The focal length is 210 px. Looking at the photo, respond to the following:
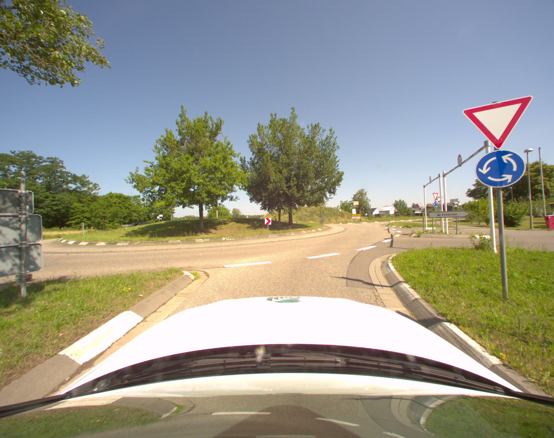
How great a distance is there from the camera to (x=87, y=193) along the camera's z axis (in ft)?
233

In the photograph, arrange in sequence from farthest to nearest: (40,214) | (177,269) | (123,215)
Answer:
(123,215) → (177,269) → (40,214)

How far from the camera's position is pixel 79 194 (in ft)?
223

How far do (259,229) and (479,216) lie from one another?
82.2 feet

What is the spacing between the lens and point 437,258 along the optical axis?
20.6 feet

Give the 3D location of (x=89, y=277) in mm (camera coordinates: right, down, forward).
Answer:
(-4849, 1483, 5255)

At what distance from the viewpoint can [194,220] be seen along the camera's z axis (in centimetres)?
2002

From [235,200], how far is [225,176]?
2.89m

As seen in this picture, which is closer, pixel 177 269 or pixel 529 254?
pixel 177 269

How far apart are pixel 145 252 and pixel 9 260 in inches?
266

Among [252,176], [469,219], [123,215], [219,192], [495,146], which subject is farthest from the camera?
[123,215]

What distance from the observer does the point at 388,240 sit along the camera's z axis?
11429 millimetres

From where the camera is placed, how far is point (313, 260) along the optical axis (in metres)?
7.14

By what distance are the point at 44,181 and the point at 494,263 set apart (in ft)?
292

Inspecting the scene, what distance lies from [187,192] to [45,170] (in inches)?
3113

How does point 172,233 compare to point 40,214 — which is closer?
point 40,214

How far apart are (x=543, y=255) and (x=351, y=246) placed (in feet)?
19.6

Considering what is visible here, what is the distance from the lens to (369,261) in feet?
22.4

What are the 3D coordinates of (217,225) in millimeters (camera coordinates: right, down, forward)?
(-5371, 641, 17564)

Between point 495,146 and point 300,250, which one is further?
point 300,250

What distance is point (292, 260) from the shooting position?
7134 mm

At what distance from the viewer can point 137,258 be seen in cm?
837

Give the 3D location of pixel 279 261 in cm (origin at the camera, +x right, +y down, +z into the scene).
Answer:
(-6, 146, 696)
